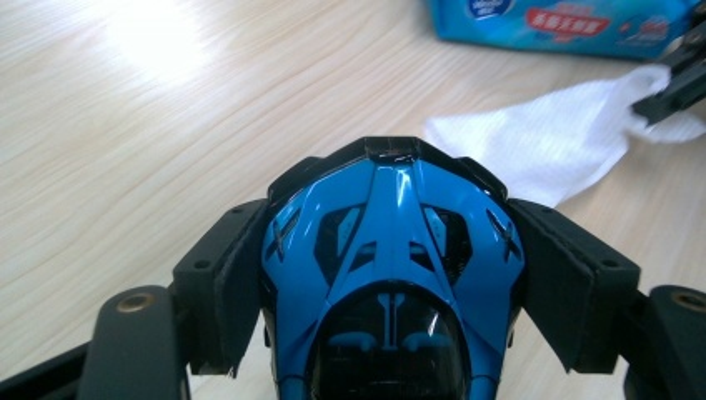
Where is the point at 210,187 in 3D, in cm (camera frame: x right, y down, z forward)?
(-8.2, -0.7, 20.6)

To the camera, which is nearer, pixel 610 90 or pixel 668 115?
pixel 668 115

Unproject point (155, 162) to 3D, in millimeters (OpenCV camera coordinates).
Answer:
(-116, -22, 210)

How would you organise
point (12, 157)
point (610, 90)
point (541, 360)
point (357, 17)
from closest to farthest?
point (541, 360)
point (12, 157)
point (610, 90)
point (357, 17)

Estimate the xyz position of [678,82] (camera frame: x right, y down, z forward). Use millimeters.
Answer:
(178, -65, 196)

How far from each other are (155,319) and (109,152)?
0.633 ft

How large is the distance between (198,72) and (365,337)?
9.26 inches

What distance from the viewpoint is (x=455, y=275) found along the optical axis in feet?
0.25

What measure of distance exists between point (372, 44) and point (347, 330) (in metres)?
0.25

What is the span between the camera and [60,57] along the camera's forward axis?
240mm

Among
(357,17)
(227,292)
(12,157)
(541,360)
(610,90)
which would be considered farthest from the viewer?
(357,17)

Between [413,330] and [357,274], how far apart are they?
16 mm

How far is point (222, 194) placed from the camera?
20.5 cm

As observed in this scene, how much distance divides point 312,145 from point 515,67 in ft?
0.58

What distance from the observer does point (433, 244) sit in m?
0.08

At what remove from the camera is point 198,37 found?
26.2 cm

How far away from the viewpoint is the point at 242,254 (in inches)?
2.95

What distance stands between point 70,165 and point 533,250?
238 mm

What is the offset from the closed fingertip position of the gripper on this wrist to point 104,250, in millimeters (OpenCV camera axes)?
(-137, 18, 70)

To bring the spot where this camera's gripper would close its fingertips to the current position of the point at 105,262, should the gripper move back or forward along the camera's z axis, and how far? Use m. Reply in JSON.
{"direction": "forward", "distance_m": 0.067}

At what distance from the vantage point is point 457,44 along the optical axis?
0.943 ft

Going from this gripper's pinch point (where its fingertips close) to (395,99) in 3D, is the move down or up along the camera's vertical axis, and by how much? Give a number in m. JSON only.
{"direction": "up", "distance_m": 0.078}

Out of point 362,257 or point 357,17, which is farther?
point 357,17

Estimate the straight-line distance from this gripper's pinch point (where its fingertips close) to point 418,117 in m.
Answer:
0.15

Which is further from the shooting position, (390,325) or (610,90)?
(610,90)

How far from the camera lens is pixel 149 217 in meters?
0.19

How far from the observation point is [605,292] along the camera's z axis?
0.06 meters
